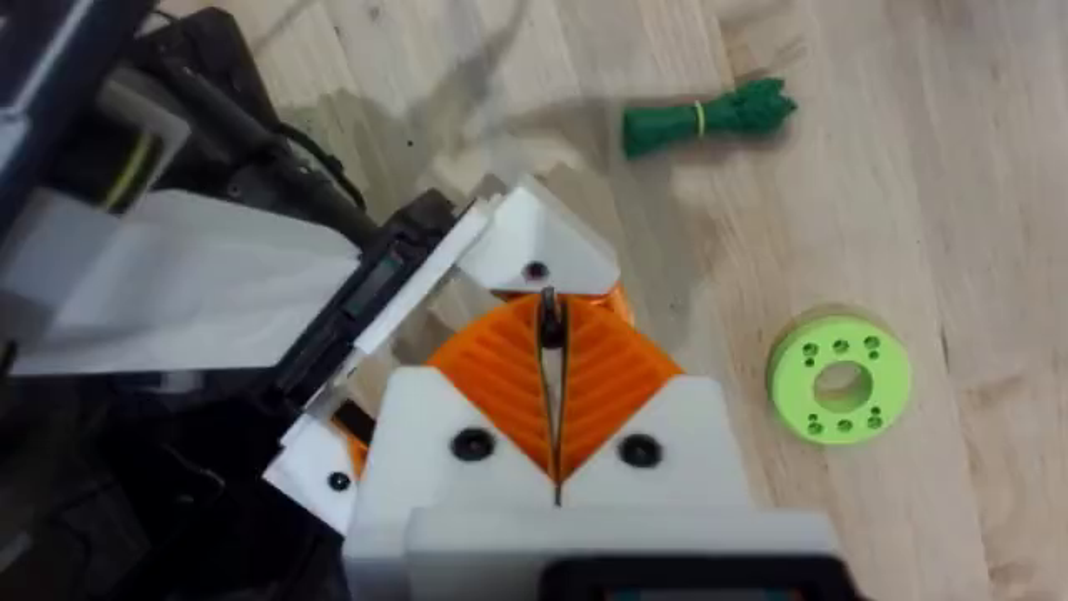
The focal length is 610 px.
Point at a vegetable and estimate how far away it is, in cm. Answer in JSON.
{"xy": [710, 116], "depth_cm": 36.3}
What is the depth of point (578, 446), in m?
0.145
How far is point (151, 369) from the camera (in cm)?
18.9
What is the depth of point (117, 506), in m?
1.486
